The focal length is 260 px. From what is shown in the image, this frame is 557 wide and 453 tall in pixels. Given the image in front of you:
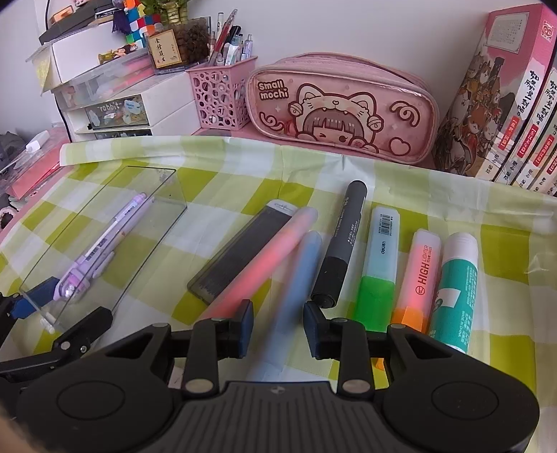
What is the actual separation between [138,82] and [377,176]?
14.21 inches

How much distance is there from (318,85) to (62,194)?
0.38 m

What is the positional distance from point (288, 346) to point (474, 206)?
0.640 feet

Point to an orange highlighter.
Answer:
[418,276]

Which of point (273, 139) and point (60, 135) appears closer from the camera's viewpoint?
point (273, 139)

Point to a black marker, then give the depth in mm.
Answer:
[341, 243], 187 mm

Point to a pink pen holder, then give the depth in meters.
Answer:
(221, 92), 0.329 meters

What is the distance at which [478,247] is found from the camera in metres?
0.19

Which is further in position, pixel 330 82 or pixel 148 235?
pixel 330 82

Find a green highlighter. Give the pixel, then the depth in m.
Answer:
(380, 260), 0.176 m

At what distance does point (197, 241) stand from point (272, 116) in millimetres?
182

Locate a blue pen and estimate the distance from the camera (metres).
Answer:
[296,278], 0.177 metres

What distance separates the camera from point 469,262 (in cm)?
15.0

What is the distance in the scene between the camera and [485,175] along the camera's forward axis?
173mm

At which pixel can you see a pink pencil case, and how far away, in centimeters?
(342, 109), 26.7 centimeters

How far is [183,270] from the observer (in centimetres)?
19.8

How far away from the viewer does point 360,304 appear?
0.509ft

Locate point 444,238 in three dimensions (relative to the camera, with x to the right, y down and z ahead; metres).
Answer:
(0.147, 0.008, 0.203)

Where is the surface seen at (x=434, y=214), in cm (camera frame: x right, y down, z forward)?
(14.7, -1.3, 22.3)

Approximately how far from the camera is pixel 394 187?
241mm

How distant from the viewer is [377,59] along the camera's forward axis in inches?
11.15

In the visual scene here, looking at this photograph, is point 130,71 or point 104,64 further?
point 130,71

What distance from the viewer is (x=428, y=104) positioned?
0.23m
